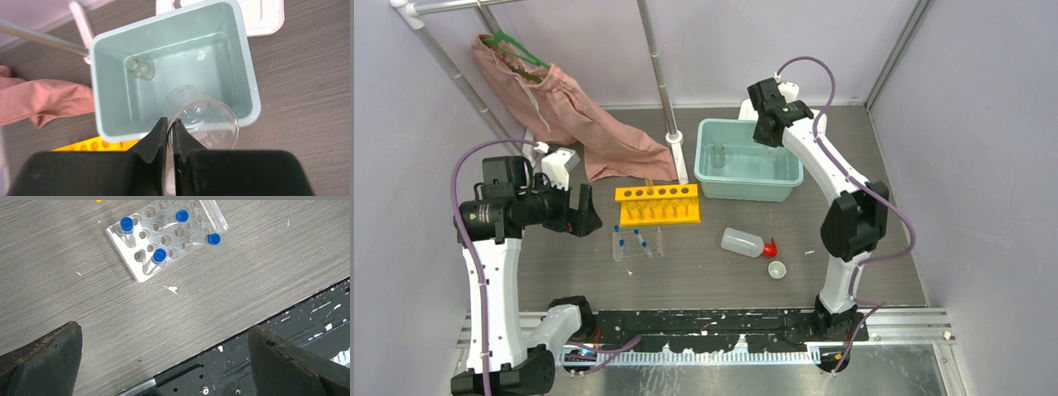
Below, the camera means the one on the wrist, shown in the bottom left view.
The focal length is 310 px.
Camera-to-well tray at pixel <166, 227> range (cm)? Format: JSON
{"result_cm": 37.7}
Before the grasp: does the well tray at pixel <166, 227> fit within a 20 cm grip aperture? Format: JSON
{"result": true}
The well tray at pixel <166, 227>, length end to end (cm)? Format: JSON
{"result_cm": 13.4}
